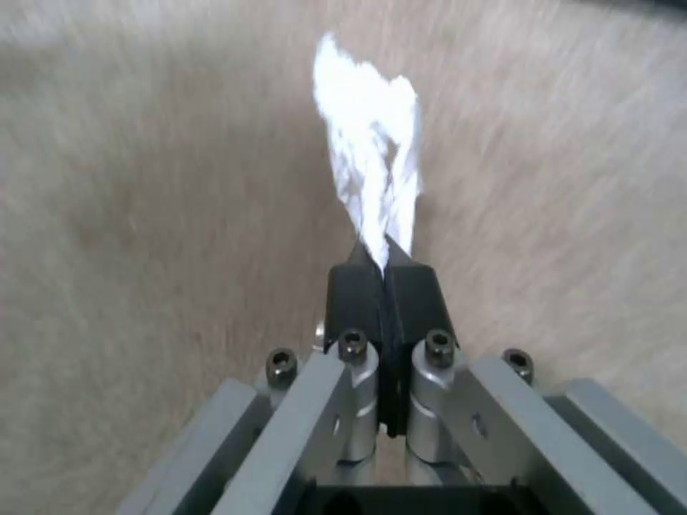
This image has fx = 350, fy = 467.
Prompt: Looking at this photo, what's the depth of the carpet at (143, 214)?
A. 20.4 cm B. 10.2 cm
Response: A. 20.4 cm

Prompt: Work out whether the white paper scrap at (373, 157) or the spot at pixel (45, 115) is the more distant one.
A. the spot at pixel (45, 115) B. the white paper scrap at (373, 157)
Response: A. the spot at pixel (45, 115)

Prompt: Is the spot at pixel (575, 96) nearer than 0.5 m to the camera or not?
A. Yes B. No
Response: A. Yes

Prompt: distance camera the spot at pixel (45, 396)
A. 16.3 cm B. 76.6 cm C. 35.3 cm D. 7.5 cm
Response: A. 16.3 cm

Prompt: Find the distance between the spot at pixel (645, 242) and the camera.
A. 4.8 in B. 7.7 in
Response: B. 7.7 in

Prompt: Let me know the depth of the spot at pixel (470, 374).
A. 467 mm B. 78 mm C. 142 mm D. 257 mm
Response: B. 78 mm

